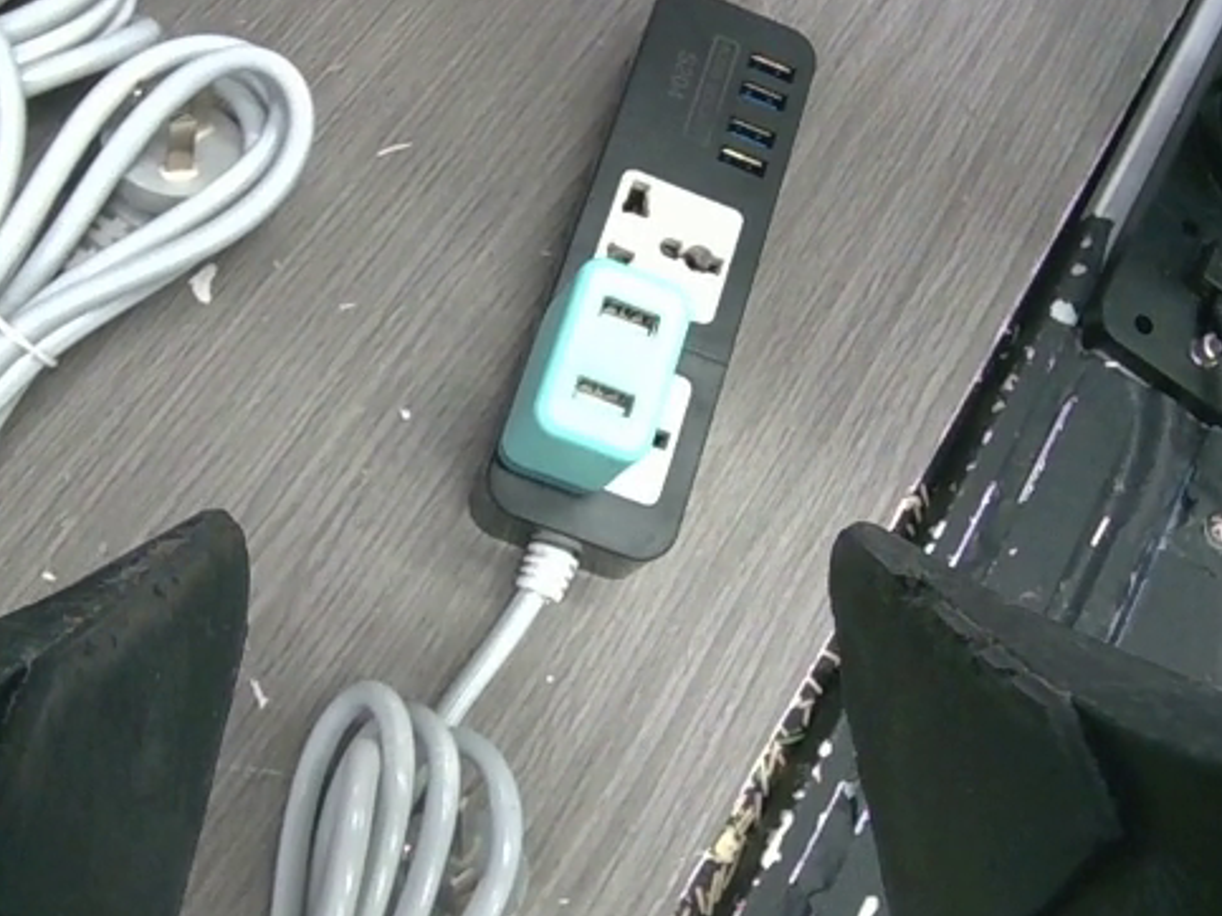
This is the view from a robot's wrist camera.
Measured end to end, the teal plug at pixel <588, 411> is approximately 4.8 cm.
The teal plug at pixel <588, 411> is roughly 2.8 cm across.
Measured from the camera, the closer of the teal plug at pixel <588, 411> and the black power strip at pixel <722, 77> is the teal plug.
